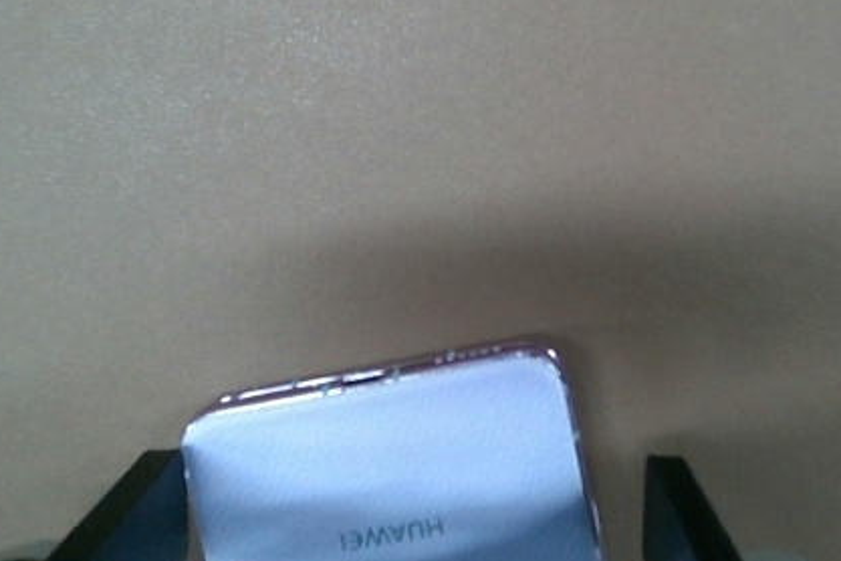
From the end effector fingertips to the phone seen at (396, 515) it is 17 millimetres.
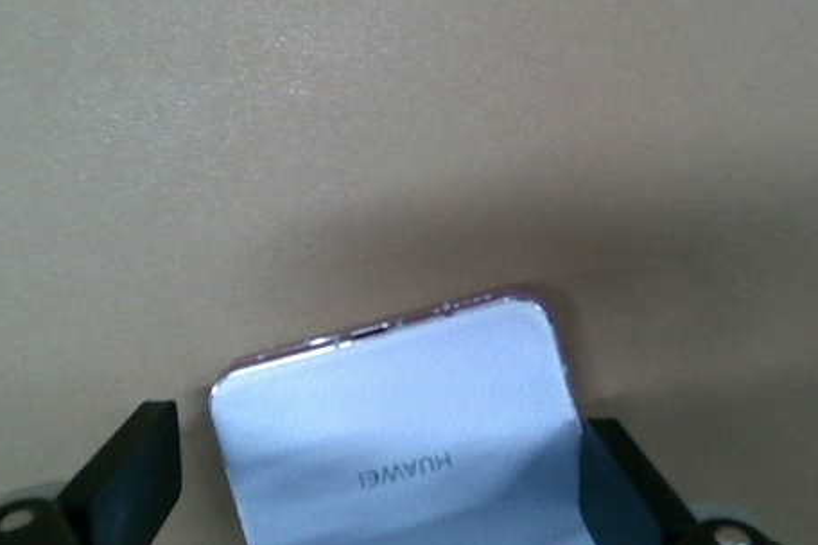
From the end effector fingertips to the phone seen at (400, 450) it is 19 millimetres.
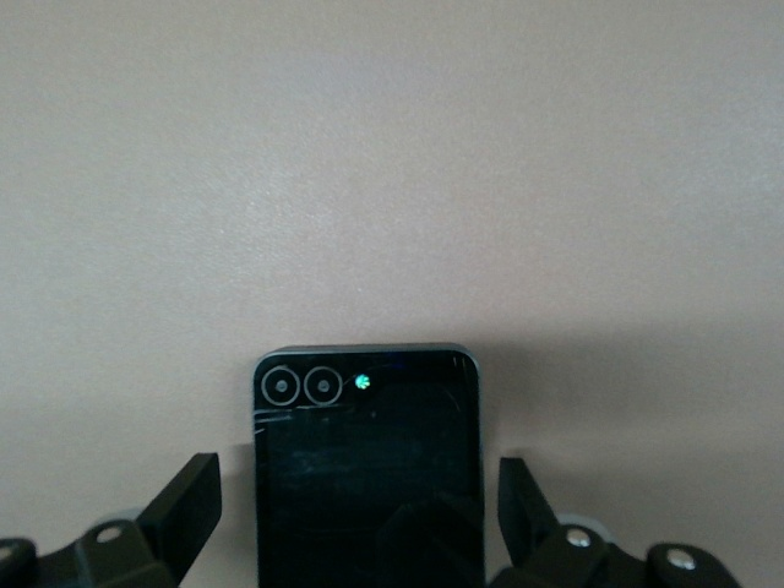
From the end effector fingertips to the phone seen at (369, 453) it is 19 millimetres.
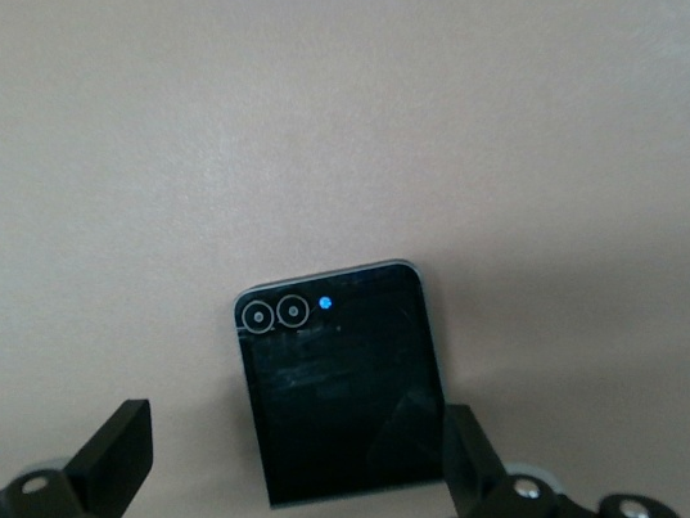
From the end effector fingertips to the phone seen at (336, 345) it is 33 millimetres.
